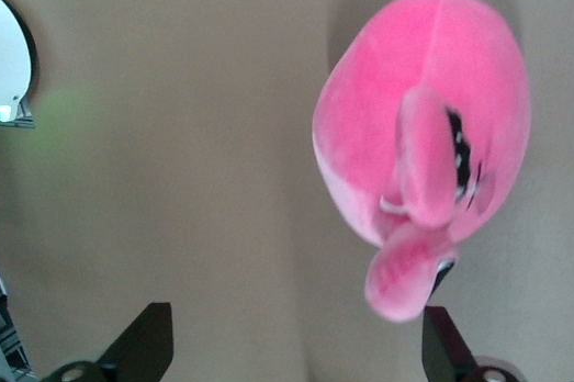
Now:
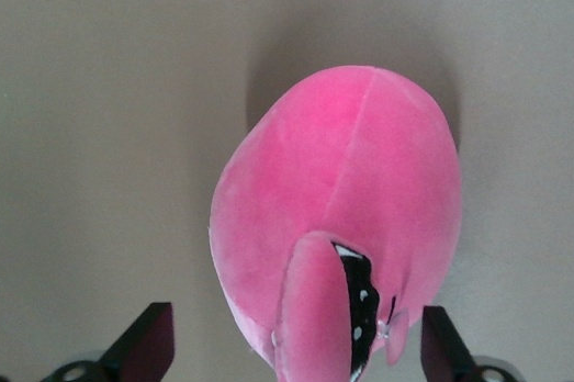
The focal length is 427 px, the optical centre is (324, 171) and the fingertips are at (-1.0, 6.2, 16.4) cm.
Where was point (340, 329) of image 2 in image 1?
[448, 146]
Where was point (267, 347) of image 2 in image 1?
[376, 214]
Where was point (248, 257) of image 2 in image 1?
[355, 140]
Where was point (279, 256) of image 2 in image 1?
[383, 130]
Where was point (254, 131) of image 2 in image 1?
[346, 52]
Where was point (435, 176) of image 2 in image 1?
[505, 64]
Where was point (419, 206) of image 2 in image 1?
[495, 85]
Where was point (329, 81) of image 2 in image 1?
[407, 2]
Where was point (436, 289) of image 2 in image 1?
[513, 169]
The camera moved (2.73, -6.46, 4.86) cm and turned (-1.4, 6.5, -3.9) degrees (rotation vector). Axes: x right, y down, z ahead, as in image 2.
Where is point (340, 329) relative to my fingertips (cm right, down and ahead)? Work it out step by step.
Match in image 1: (448, 146)
Lens distortion: small
Corrected for the turn = (448, 146) rotated by (1.4, -6.5, 3.9) degrees = (399, 143)
Disparity in y = 143 - 329 = -186 px
Pixels from centre = 143 - 171 = -28 px
Depth = (focal length * move down - pixels from centre * move ahead) / disparity = (427 * (-6.46) - (-28) * 4.86) / (-186) = (-2758.42 - (-136.08)) / (-186) = -2622.34 / (-186) = 14.1 cm
Right of the camera = (x - centre x) * depth / focal length = (340 - 324) * 14.1 / 427 = 0.5 cm
Down from the camera = (y - centre y) * depth / focal length = (329 - 171) * 14.1 / 427 = 5.2 cm
From the fingertips = (right, down, depth) - fingertips = (0.5, 5.2, 14.1) - (-1.0, 6.2, 16.4) = (1.5, -1.0, -2.3) cm
Between the fingers? maybe
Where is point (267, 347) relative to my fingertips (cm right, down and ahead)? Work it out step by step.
Match in image 1: (376, 214)
Lens distortion: small
Corrected for the turn = (376, 214) rotated by (1.4, -6.5, 3.9) degrees = (325, 205)
Disparity in y = 205 - 347 = -142 px
Pixels from centre = 205 - 171 = 34 px
Depth = (focal length * move down - pixels from centre * move ahead) / disparity = (427 * (-6.46) - 34 * 4.86) / (-142) = (-2758.42 - 165.24) / (-142) = -2923.66 / (-142) = 20.6 cm
Right of the camera = (x - centre x) * depth / focal length = (267 - 324) * 20.6 / 427 = -2.7 cm
Down from the camera = (y - centre y) * depth / focal length = (347 - 171) * 20.6 / 427 = 8.5 cm
From the fingertips = (right, down, depth) - fingertips = (-2.7, 8.5, 20.6) - (-1.0, 6.2, 16.4) = (-1.7, 2.3, 4.2) cm
Between the fingers? no
